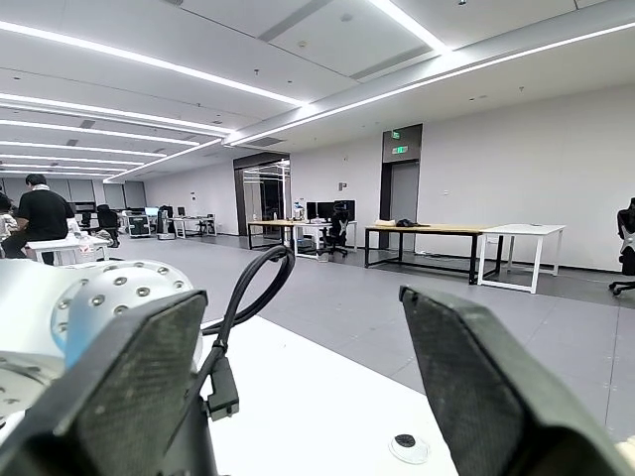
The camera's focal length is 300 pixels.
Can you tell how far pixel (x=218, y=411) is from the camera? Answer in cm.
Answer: 16.2
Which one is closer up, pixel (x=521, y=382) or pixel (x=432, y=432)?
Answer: pixel (x=521, y=382)
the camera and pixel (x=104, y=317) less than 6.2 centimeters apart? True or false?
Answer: false
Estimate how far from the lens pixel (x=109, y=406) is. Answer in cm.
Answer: 6.0
